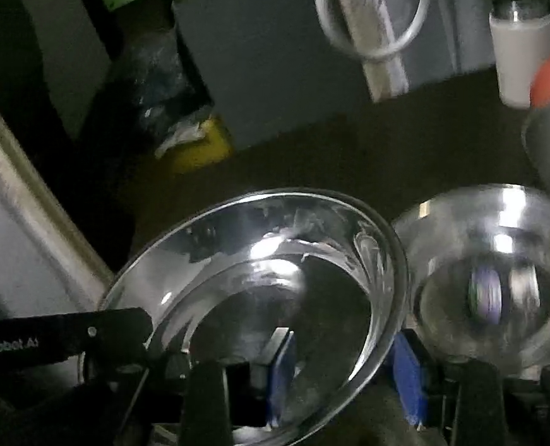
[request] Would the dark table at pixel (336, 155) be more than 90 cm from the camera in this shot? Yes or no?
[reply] No.
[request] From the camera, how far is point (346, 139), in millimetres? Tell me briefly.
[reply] In camera coordinates, point (346, 139) has a depth of 487 mm.
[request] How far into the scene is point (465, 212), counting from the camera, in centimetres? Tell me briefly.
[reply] The distance between the lens and point (465, 212) is 30.6 cm.
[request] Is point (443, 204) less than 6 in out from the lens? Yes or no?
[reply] No.
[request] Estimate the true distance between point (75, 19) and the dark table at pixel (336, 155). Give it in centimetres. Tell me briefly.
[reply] Straight-line distance, point (75, 19) to the dark table at pixel (336, 155): 169.8 cm.
